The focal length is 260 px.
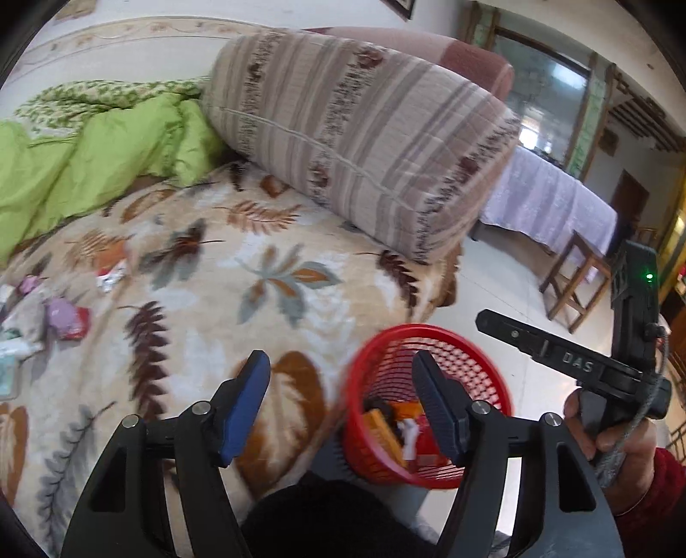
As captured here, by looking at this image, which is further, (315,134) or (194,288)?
(315,134)

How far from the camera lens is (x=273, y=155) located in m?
0.541

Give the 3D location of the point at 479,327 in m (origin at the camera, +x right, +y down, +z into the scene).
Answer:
(0.109, 0.033, 0.188)

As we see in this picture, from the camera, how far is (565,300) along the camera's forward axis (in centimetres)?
109.8

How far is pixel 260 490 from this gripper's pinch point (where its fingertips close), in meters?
0.170

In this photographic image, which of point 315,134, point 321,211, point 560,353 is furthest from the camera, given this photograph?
point 321,211

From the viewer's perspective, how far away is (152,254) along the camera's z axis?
0.335m

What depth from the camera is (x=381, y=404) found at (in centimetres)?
36.5

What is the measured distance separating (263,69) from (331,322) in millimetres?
558

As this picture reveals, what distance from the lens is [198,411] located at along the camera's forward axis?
0.070 metres

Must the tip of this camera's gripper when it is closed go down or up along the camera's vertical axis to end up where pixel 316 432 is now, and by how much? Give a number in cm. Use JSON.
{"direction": "down", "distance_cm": 11.2}

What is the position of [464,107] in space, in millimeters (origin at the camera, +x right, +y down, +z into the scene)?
(179, -260, 291)

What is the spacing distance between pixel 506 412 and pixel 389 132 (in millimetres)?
427

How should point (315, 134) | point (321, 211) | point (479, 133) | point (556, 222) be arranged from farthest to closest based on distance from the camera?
point (556, 222) > point (321, 211) > point (315, 134) > point (479, 133)

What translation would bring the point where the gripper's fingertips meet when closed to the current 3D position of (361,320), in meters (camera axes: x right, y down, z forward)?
(0.025, 0.009, 0.203)

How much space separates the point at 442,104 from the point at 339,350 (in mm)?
375

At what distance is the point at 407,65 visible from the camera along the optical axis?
30.4cm

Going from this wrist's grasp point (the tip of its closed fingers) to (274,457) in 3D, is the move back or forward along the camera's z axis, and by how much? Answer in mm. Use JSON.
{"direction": "forward", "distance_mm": 67}

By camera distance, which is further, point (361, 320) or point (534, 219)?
point (534, 219)

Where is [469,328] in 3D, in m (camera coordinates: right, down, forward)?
(0.526, 0.174, 0.993)

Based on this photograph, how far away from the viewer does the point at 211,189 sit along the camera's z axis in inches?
21.22

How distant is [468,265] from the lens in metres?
1.383

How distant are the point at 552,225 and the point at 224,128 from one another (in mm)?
1861

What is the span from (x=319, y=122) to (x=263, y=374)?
18.59 inches

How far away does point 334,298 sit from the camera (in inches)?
13.69

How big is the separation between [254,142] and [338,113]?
25.7 centimetres

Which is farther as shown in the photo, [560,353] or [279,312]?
[279,312]
